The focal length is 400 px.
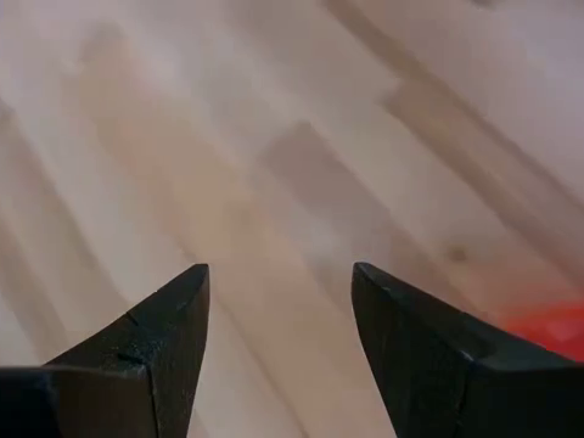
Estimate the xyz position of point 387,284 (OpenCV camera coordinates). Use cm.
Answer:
(2.2, 1.5, 9.5)

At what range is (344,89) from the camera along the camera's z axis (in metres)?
0.195

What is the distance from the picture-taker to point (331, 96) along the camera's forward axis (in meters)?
0.197

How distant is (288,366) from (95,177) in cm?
15.4

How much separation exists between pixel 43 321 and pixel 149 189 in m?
0.109

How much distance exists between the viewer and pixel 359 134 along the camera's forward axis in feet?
0.631

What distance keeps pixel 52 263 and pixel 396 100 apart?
0.215 m

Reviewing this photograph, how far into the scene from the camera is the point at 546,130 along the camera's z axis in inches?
6.85

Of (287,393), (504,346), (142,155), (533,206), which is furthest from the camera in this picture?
(142,155)

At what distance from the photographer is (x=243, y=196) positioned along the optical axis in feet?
0.672

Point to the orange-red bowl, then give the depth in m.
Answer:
(583, 329), 0.165 m

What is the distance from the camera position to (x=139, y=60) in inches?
8.83

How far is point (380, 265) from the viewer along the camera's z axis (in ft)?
0.614

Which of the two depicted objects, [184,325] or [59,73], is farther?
[59,73]

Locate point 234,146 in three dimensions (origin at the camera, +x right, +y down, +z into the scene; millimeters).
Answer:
(-31, -38, 207)

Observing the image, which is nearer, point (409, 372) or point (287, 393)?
point (409, 372)

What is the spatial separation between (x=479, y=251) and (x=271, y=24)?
0.149m

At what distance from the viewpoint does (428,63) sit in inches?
7.34
